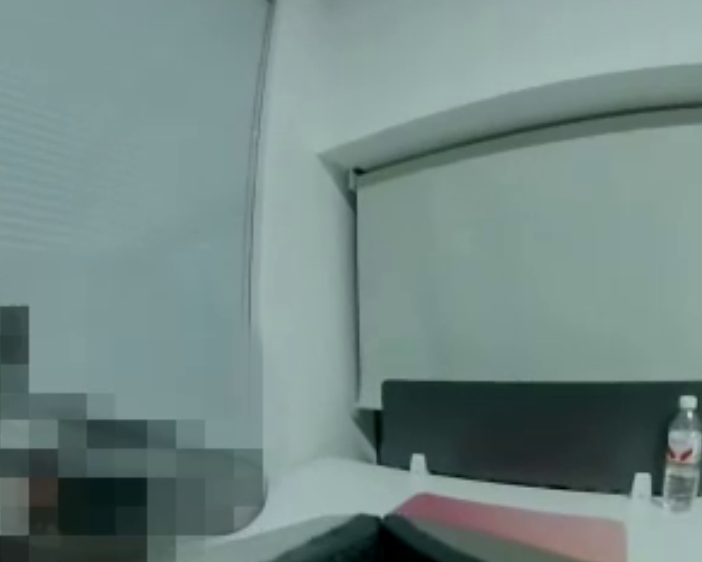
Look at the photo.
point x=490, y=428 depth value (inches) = 30.0
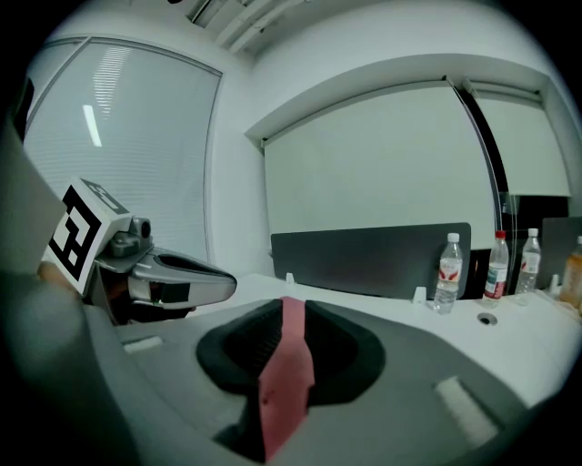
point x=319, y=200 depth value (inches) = 28.7
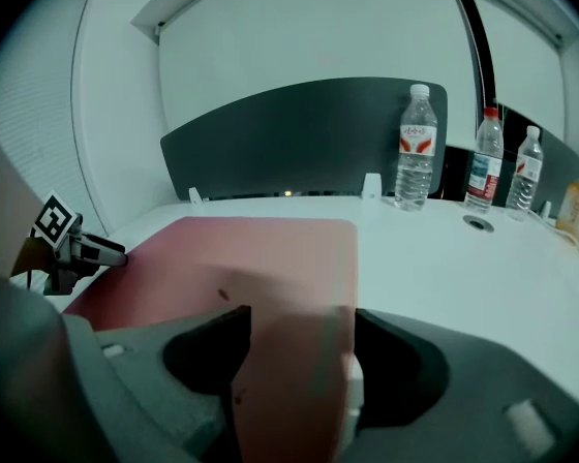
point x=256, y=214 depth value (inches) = 13.0
